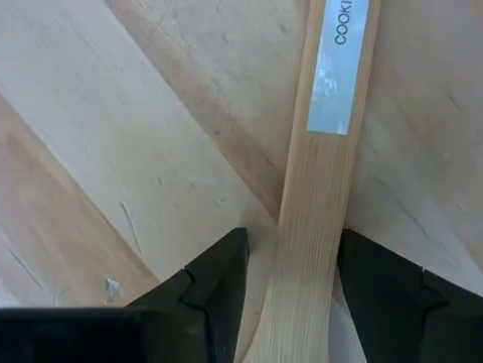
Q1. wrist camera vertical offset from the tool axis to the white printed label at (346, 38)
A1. Up by 6.3 centimetres.

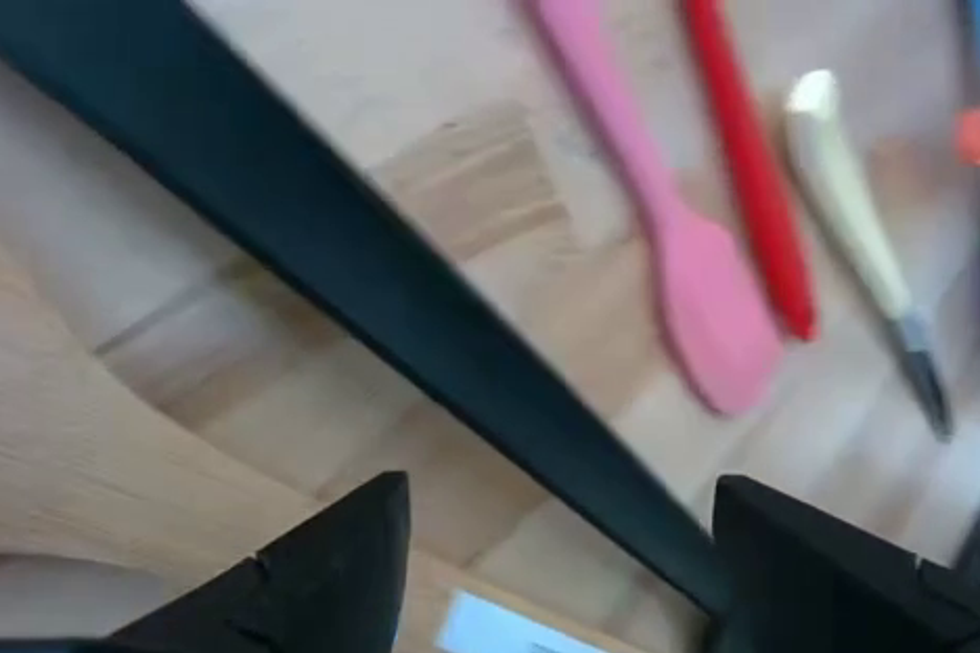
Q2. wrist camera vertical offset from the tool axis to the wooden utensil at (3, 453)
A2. Up by 1.4 centimetres.

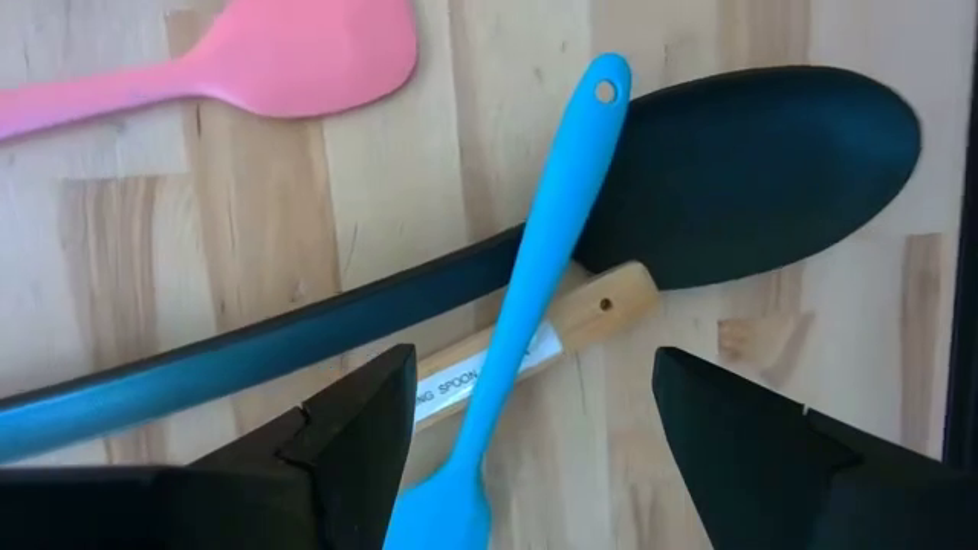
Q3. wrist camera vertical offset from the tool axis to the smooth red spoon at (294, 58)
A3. Up by 6.7 centimetres.

